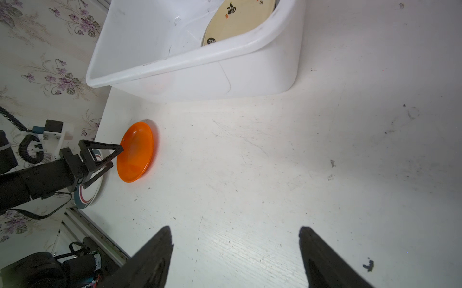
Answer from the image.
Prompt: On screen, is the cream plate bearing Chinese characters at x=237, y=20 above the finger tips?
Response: Yes.

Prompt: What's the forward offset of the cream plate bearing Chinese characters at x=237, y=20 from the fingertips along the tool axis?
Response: 12.1 in.

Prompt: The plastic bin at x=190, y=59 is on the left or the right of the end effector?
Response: Left.

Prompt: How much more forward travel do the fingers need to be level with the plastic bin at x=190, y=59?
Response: 5.3 in.

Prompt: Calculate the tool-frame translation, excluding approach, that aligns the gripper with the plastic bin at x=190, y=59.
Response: 1.9 in left, 3.3 in up.

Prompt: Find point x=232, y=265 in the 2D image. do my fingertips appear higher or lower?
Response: Higher.

